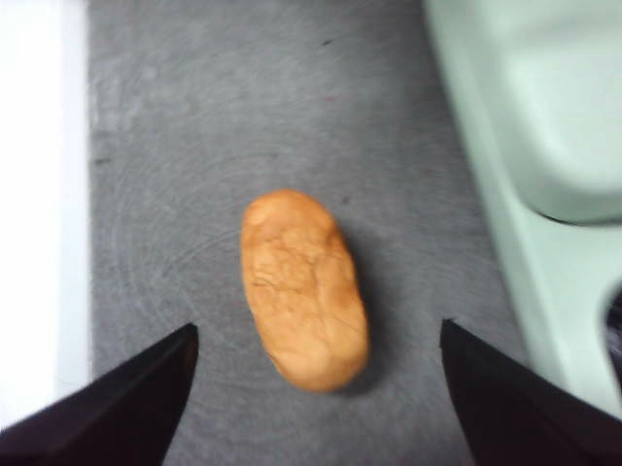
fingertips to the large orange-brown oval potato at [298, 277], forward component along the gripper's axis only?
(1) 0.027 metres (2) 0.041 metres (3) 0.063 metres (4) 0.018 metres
(3)
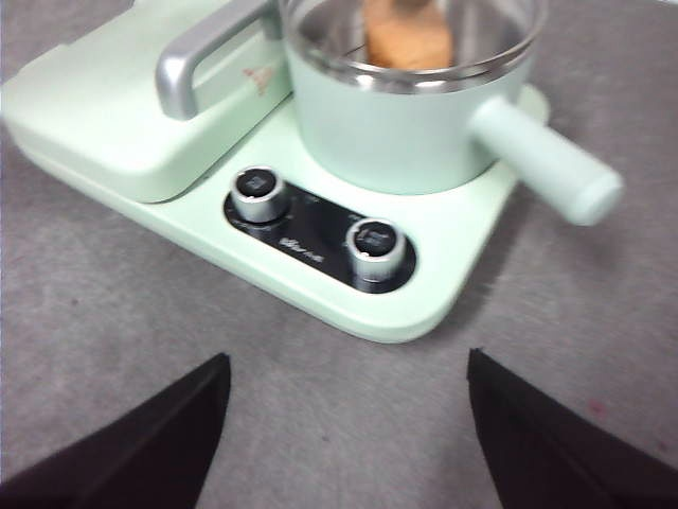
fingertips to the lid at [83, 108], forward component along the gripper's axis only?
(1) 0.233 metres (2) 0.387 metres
(1)
